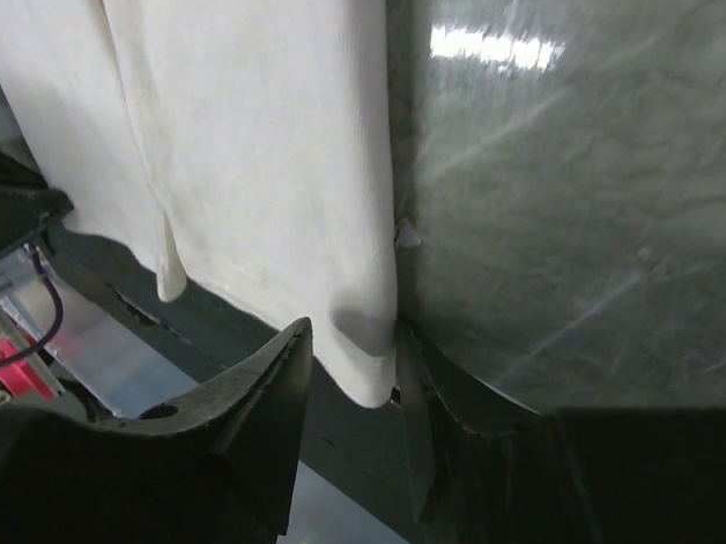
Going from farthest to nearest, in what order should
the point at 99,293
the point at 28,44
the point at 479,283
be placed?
the point at 99,293, the point at 28,44, the point at 479,283

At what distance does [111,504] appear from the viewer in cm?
4.4

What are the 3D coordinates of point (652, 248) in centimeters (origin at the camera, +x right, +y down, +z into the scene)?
(5.7, -0.5, 8.7)

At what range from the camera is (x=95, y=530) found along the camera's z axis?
0.042 metres

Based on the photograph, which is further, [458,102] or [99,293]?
[99,293]

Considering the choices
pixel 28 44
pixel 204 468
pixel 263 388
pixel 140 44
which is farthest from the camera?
pixel 28 44

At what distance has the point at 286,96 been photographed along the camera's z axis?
0.401ft

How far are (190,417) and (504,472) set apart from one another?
4.8 cm

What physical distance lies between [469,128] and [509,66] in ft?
0.050

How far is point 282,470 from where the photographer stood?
0.105 m

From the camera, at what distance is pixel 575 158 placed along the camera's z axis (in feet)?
0.287

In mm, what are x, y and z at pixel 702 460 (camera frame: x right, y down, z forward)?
(24, 13, 31)

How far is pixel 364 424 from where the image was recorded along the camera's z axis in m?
0.205

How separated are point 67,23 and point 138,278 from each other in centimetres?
15.9

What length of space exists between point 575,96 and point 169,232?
17.4cm

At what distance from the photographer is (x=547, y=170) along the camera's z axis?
92mm

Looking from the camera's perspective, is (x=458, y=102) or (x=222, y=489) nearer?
(x=222, y=489)

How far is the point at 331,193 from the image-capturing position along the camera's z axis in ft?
0.419

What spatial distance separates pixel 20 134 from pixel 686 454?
0.372 meters

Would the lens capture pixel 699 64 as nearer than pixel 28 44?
Yes

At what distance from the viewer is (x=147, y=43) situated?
14.9cm

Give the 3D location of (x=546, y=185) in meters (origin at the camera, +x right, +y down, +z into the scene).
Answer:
(0.038, -0.018, 0.094)

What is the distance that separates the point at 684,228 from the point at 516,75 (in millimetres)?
42
